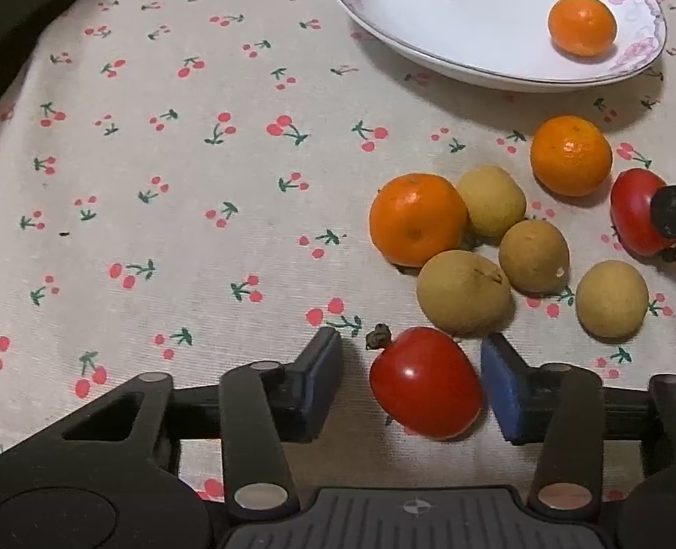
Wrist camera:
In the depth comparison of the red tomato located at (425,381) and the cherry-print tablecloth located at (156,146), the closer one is the red tomato.
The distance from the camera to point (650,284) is 180 millimetres.
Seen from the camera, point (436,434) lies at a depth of 150 millimetres.
